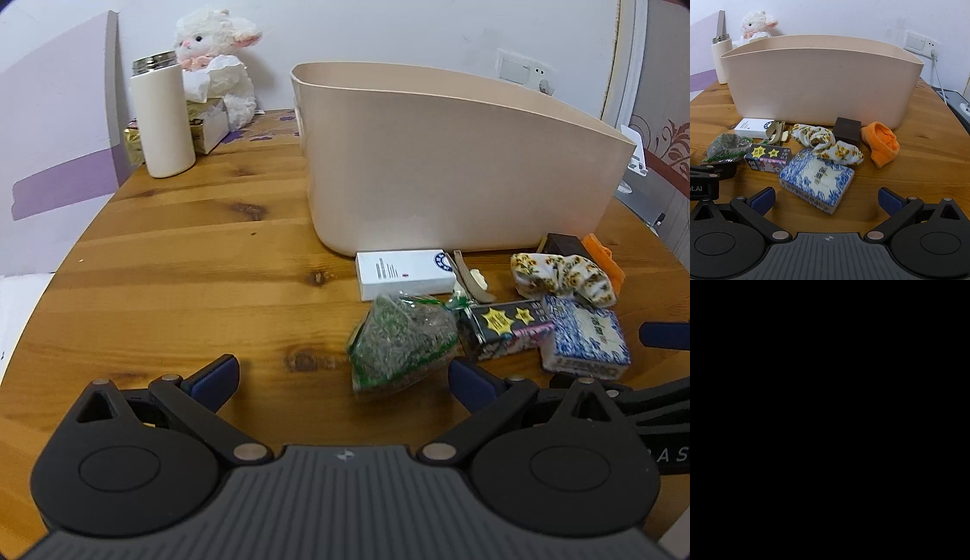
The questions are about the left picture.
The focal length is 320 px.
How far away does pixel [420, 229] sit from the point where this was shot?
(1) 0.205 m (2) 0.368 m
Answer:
1
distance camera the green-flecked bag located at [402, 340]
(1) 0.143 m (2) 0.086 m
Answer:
1
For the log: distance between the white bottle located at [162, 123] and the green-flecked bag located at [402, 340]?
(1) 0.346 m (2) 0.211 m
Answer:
1
